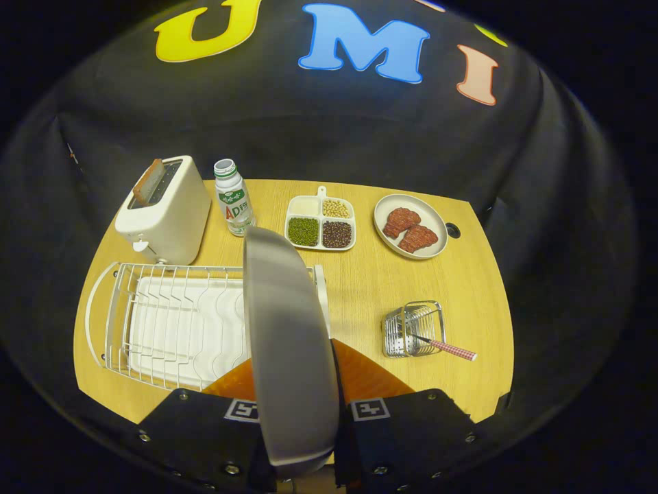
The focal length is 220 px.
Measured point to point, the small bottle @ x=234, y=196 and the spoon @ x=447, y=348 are 45.5 cm apart.
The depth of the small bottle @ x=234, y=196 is 36.0 cm.
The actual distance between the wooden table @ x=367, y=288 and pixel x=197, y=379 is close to 38.8 cm.
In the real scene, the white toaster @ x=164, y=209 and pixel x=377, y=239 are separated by 44.7 cm, point to point.
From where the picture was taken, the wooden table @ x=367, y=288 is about 44.4 cm away.
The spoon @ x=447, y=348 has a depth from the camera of 27.8 cm.
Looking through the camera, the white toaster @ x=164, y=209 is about 28.1 cm away.
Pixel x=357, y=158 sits 67.0 cm from the camera.
